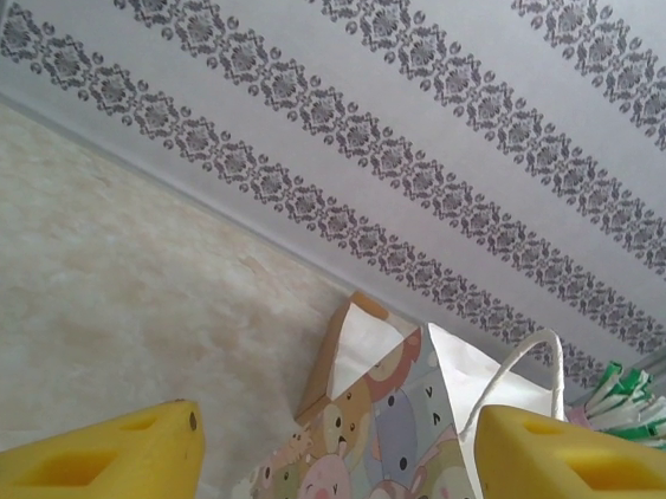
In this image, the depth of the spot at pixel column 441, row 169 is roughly 67.6 centimeters.
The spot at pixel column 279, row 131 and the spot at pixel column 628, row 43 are 45.7 centimeters apart.
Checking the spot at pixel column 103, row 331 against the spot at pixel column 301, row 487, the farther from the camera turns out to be the spot at pixel column 103, row 331.
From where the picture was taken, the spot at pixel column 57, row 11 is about 55.0 centimeters away.
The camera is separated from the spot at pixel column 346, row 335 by 59.7 centimeters.
